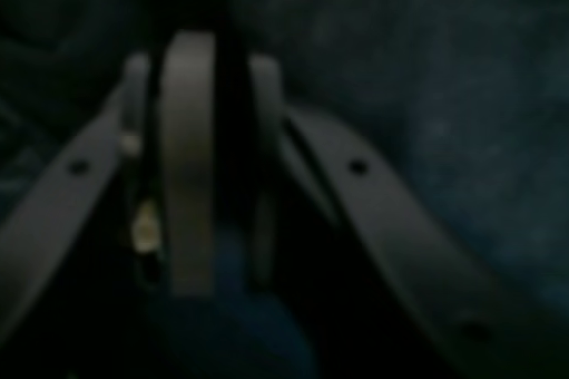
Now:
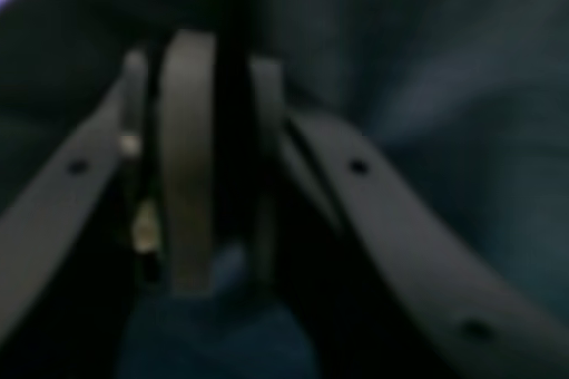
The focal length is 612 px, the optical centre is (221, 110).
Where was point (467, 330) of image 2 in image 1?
on the gripper
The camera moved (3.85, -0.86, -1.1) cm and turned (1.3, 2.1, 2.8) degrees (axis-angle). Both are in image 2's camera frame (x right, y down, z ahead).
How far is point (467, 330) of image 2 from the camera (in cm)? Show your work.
In image 1: it moves with the camera, so can't triangulate
Depth by eye ≈ 5.7 cm
